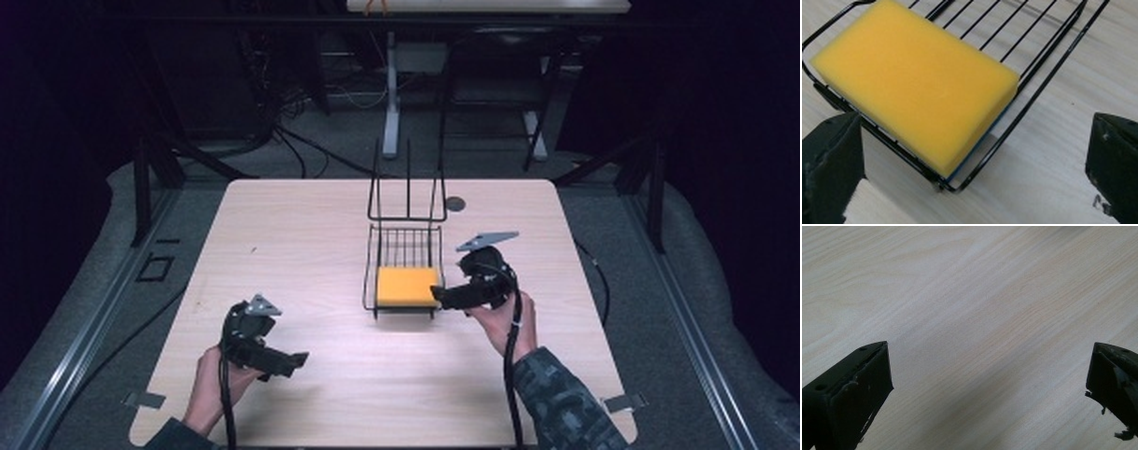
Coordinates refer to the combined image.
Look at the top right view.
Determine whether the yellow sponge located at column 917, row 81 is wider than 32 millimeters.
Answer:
yes
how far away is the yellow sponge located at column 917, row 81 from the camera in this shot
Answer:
179 millimeters
